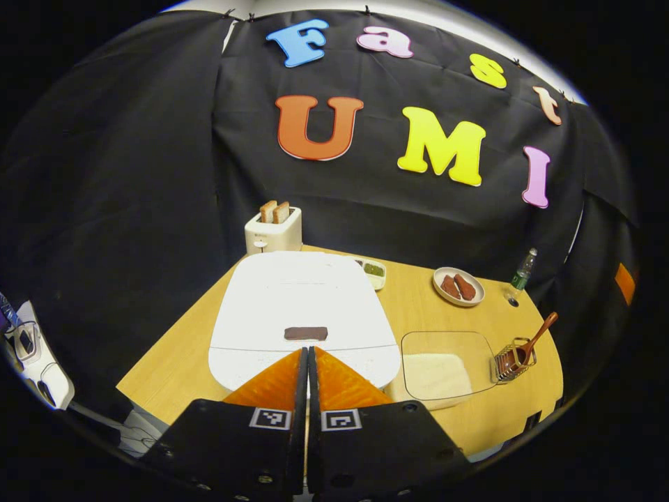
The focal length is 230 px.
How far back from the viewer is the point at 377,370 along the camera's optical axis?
0.667ft

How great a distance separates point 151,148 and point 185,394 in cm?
76.8

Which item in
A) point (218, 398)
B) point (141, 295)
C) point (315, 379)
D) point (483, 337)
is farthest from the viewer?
point (141, 295)

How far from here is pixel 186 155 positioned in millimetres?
581

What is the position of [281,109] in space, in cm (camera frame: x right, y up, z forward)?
(-17.7, 58.1, 63.2)

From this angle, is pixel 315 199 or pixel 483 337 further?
pixel 315 199

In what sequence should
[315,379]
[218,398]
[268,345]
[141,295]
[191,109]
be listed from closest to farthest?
[315,379], [268,345], [218,398], [191,109], [141,295]

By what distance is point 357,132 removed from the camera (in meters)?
0.66

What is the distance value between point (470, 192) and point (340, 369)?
83.2 centimetres

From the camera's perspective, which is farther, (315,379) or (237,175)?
(237,175)

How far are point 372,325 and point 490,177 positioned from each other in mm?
786

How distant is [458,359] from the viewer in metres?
0.38

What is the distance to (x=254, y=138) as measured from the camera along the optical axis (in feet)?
2.23

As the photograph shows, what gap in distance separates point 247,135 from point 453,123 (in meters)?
0.75

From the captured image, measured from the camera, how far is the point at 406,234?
0.80 m

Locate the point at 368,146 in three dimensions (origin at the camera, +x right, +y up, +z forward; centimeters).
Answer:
(12.4, 40.7, 67.9)

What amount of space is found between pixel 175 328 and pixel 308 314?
0.35m

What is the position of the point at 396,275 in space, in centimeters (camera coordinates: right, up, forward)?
(19.6, -8.4, 67.3)

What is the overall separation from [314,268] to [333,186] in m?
0.49

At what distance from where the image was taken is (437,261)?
2.723ft

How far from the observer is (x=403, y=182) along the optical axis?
720 mm

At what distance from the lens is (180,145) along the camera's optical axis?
543 millimetres

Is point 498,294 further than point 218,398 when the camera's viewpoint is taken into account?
Yes
